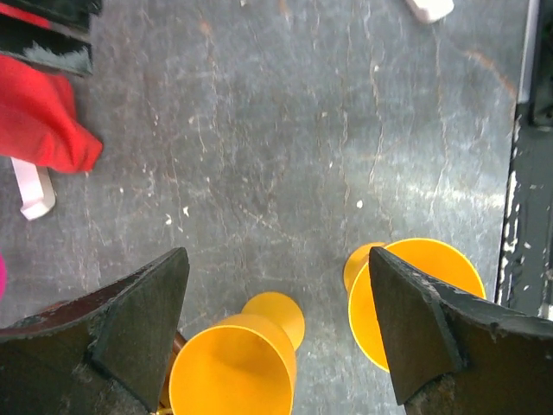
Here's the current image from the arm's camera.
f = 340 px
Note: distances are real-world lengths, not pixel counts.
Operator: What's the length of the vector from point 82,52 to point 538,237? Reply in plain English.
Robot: The segment joining point 82,52 and point 538,237 has a length of 0.432 m.
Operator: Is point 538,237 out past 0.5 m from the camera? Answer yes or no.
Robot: No
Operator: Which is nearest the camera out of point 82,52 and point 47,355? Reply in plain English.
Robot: Checking point 82,52 against point 47,355, the one with less depth is point 47,355.
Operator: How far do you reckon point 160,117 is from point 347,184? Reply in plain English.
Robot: The real-world distance between point 160,117 and point 347,184 is approximately 0.245 m.
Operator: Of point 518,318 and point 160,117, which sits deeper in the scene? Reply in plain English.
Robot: Seen from the camera, of point 518,318 and point 160,117 the further one is point 160,117.
